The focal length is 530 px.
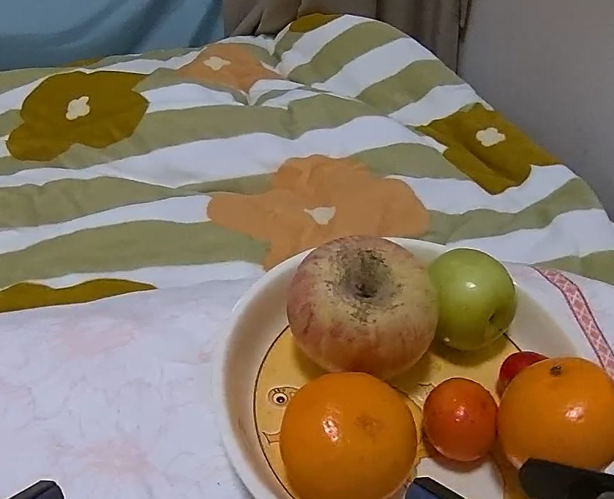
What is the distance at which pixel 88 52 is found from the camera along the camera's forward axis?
4.235ft

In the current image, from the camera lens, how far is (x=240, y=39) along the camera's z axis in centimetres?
119.6

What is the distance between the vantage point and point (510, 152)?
2.677ft

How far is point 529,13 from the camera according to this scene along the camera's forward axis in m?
1.074

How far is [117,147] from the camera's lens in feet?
2.506

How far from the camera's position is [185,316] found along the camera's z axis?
306 mm

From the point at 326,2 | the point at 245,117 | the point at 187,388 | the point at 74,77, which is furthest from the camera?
the point at 326,2

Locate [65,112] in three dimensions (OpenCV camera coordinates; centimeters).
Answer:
(-40.0, -25.3, 83.0)

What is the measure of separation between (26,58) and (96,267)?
3.214 feet

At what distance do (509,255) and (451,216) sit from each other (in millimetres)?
102

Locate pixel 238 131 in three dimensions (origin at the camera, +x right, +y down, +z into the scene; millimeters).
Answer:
(-98, -178, 778)

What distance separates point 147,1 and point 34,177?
0.787m

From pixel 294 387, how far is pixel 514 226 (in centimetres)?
52.2

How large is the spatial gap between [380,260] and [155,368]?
0.435ft

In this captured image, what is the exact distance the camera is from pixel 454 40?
1.346 metres

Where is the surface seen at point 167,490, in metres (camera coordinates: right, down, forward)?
(-0.063, 0.109, 0.219)

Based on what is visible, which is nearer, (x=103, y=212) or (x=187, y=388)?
(x=187, y=388)

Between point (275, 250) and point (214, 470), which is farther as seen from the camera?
point (275, 250)

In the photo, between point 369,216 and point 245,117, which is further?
point 245,117

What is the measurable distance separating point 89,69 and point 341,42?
1.649ft

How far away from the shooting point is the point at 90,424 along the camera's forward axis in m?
0.242

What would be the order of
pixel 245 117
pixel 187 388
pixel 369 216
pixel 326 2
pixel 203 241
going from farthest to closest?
pixel 326 2 > pixel 245 117 > pixel 369 216 > pixel 203 241 > pixel 187 388

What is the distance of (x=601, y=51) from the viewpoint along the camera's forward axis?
0.898 metres
